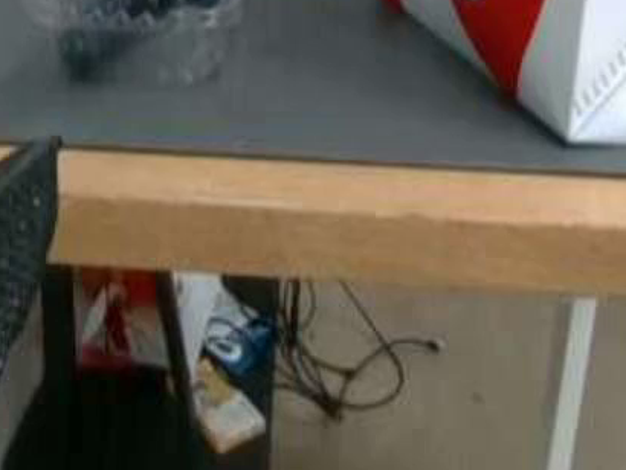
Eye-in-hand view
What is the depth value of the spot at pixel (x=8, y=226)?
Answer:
~100 millimetres
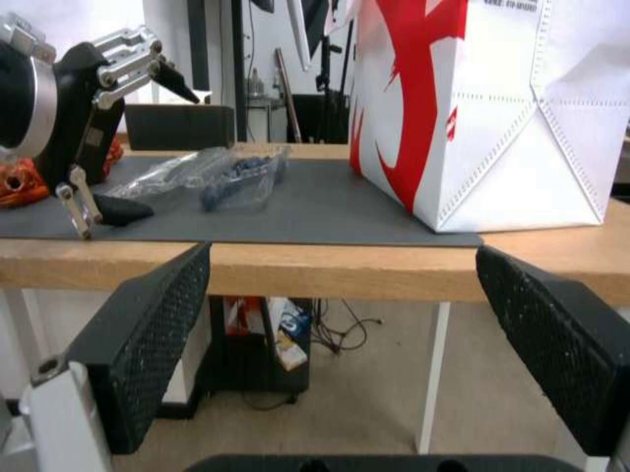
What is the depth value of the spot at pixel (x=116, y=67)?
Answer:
~232 millimetres
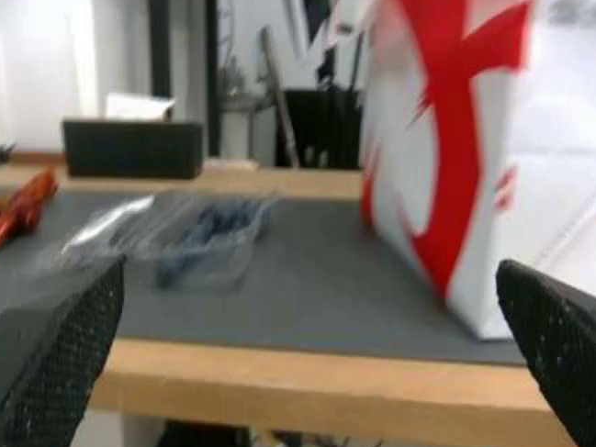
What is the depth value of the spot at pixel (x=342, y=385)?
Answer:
~256 millimetres
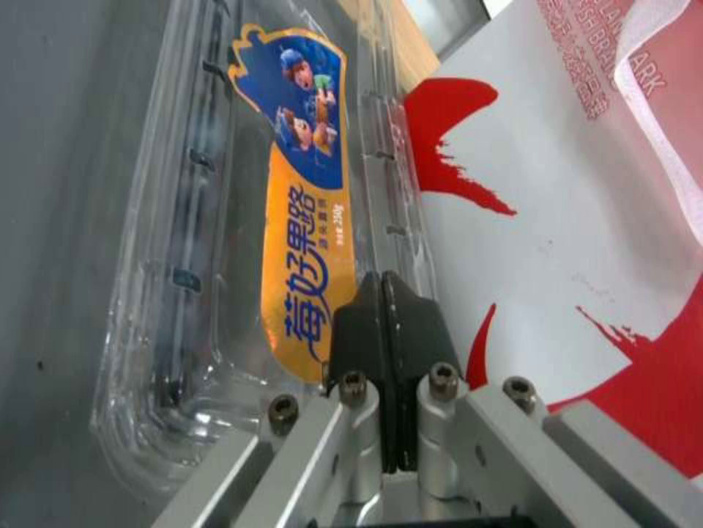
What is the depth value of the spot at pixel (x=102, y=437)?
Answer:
~99 millimetres
